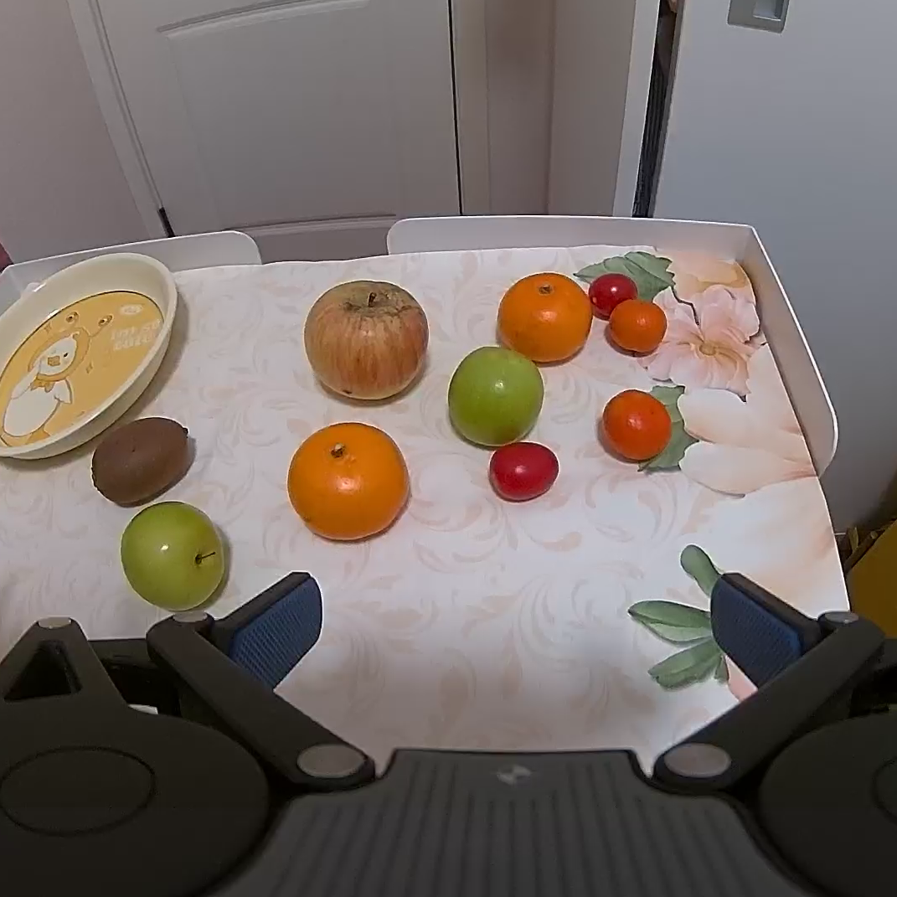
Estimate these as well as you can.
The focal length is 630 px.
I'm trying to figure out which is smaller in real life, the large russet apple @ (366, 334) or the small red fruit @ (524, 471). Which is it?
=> The small red fruit
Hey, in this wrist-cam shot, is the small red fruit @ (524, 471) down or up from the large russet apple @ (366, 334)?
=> Down
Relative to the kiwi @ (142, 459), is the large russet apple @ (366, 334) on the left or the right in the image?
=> Right
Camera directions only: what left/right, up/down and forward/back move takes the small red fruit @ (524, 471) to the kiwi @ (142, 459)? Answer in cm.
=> Left 22.0cm; up 0.4cm; back 0.8cm
